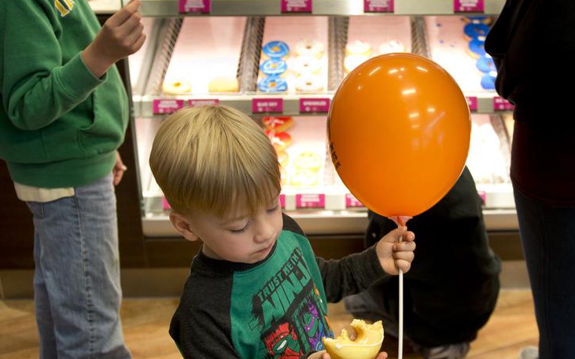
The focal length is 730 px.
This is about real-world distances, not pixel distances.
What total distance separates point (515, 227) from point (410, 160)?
1.63 meters

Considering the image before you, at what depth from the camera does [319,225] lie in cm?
271

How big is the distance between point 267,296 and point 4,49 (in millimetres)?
802

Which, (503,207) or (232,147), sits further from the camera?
(503,207)

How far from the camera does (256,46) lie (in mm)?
2780

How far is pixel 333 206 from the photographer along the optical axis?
264 centimetres

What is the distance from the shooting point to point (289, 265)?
4.29ft

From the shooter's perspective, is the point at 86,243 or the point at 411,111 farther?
the point at 86,243

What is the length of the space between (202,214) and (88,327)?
941 mm

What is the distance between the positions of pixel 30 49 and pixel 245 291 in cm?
74

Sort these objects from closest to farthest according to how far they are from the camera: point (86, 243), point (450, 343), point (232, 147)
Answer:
point (232, 147) < point (86, 243) < point (450, 343)

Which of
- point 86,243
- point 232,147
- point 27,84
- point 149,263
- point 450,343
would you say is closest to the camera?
point 232,147

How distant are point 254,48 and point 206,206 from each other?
1.69 meters

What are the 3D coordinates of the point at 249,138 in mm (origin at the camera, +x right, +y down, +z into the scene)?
(-60, -65, 1154)

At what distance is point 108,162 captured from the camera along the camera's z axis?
6.26 feet

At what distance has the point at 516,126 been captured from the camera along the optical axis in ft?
5.41

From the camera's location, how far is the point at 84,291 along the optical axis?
192cm

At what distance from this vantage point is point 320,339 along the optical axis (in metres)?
1.33

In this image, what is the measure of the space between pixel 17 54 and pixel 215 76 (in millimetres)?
1127

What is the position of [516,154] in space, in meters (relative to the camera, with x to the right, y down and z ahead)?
(0.51, -0.06, 1.64)

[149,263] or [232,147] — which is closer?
[232,147]

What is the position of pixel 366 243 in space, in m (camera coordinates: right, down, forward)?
(0.25, 0.20, 2.30)

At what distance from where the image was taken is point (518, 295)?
2835mm
